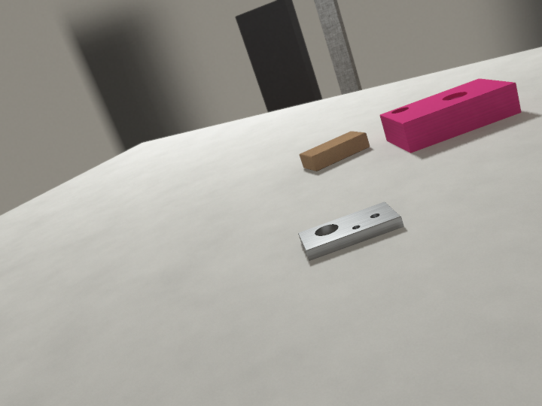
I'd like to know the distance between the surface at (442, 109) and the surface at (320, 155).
13.1 cm

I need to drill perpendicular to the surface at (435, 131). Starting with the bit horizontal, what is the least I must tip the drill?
0°

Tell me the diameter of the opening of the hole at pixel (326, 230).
1.8 cm

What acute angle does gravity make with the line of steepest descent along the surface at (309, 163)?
0°

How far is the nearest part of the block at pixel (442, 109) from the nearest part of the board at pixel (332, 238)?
13.2 cm

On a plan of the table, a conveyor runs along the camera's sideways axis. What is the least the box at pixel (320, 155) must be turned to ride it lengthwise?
23°

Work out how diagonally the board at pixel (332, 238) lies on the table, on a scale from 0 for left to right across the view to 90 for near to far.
6°

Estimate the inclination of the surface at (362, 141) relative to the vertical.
0°

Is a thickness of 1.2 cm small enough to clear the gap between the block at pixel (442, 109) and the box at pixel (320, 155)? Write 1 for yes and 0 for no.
1

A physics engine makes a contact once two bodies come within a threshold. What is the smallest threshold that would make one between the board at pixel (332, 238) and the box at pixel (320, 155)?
16.6 cm

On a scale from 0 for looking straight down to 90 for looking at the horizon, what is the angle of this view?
72°

